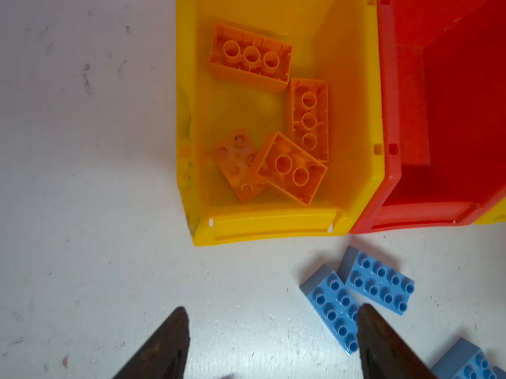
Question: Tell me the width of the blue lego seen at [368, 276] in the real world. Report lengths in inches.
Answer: 1.2

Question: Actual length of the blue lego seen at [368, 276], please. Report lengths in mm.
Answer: 67

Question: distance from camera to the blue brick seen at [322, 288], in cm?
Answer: 19.9

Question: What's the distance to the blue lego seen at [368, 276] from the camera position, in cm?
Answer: 20.8

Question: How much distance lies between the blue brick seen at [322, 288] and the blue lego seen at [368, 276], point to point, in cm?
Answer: 4.3

